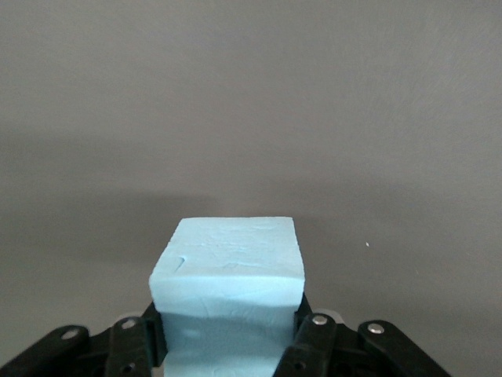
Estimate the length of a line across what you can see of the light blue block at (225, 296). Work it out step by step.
True size ≈ 6.1 cm
Edge pixels: (152, 296), (301, 296)
Apparent size = 301 - 152 = 149 px
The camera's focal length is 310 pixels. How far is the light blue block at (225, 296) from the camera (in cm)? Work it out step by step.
Depth = focal length * true size / apparent size = 310 * 6.1 / 149 = 12.7 cm
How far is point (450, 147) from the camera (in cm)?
28.1
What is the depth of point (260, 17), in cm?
25.2
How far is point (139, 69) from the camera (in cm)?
26.4
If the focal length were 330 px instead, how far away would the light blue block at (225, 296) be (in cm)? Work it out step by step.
Depth = focal length * true size / apparent size = 330 * 6.1 / 149 = 13.5 cm
